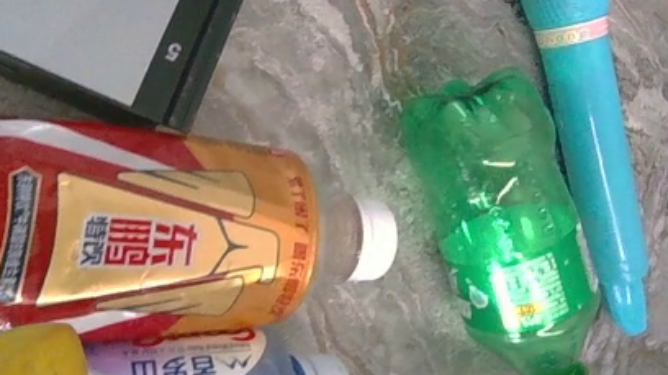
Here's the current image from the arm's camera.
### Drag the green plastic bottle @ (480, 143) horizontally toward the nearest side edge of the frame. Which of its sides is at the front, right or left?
right

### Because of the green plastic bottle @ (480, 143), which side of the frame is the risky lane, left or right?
right

